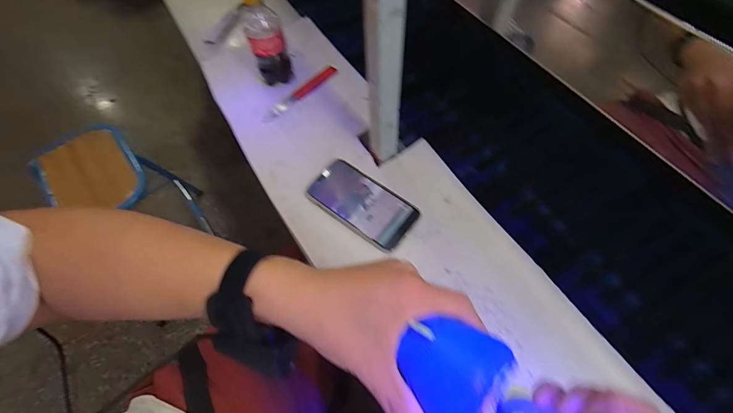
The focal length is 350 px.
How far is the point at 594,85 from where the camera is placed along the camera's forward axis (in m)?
0.573

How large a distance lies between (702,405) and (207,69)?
0.930m

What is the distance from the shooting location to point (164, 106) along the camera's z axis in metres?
1.532

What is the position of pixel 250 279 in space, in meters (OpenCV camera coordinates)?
(-0.084, 0.053, 0.254)

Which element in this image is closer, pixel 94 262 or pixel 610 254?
pixel 94 262

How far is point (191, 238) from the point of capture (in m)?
0.280

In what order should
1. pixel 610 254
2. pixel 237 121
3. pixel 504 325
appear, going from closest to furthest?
pixel 504 325
pixel 610 254
pixel 237 121

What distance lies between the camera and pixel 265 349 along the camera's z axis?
0.911 ft

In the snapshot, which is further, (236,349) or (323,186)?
(323,186)

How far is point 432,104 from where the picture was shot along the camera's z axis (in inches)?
27.55

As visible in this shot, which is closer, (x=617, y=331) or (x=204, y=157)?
(x=617, y=331)

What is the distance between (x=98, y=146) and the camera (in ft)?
3.073

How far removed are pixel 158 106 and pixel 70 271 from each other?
1527 millimetres

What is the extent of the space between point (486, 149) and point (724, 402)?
0.470 metres

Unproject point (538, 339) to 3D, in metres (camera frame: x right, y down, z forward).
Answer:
(0.203, 0.157, 0.412)

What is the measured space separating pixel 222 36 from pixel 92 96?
1.425 m

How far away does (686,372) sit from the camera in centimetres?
45.5

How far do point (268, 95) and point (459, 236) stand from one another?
1.348ft

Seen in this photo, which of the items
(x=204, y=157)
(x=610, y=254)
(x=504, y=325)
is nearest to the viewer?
(x=504, y=325)

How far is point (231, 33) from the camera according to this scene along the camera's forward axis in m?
0.717

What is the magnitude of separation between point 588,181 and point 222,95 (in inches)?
26.51

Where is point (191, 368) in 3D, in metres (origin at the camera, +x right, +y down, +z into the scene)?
(-0.372, 0.345, 0.744)

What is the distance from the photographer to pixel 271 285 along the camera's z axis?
0.836ft
